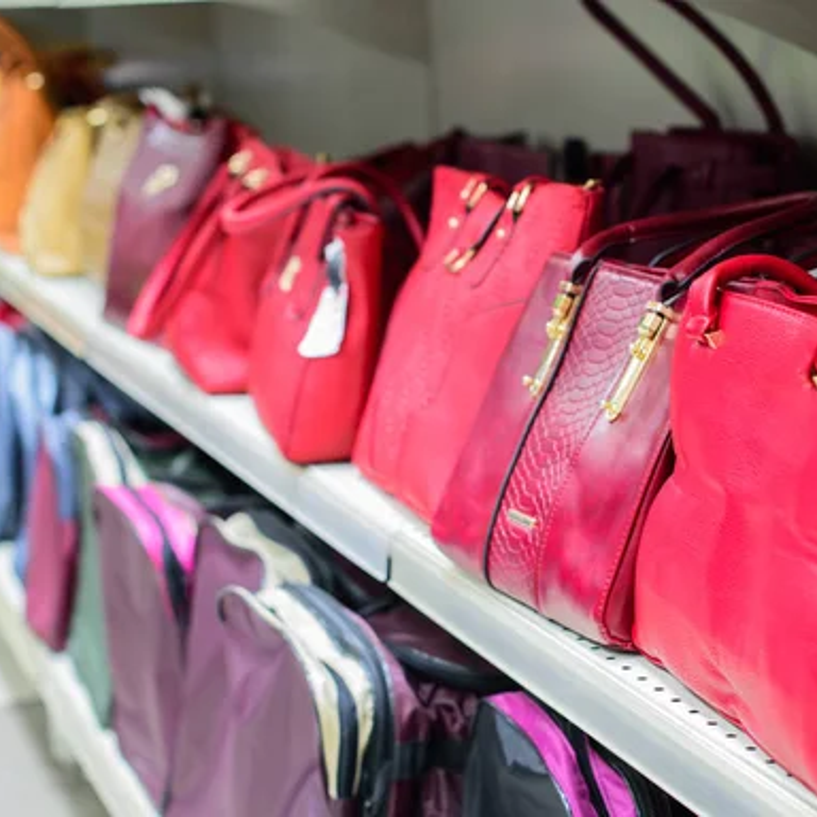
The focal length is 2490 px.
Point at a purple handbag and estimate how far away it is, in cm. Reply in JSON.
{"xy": [145, 615], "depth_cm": 261.8}
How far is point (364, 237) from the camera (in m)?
2.360
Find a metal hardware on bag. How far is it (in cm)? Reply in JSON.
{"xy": [639, 356], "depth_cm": 191.5}
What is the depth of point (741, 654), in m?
1.789
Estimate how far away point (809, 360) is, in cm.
173.6
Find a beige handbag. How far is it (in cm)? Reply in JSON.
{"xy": [107, 177], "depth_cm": 310.3}
